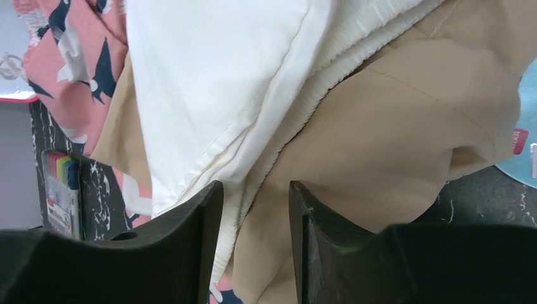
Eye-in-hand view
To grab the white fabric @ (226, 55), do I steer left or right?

left

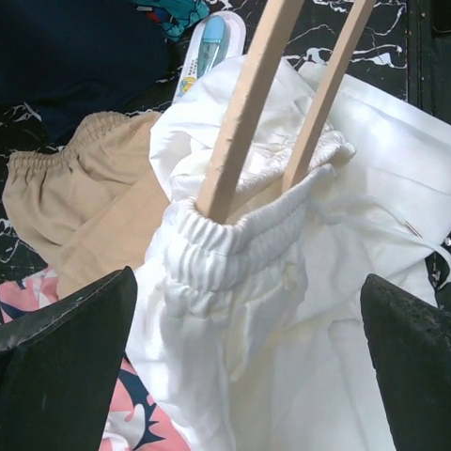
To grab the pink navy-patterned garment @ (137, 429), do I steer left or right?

left

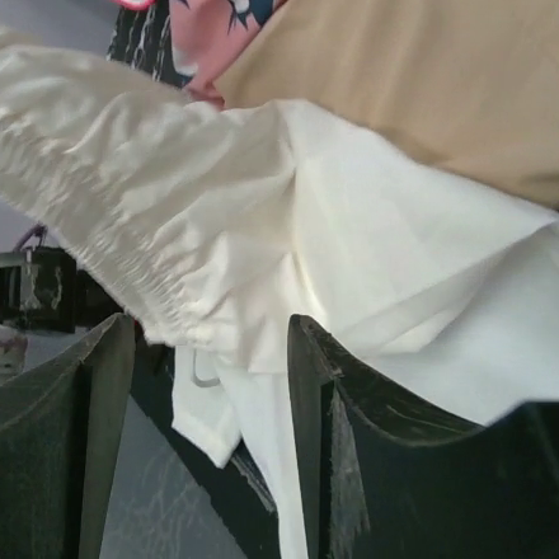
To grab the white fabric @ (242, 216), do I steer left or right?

right

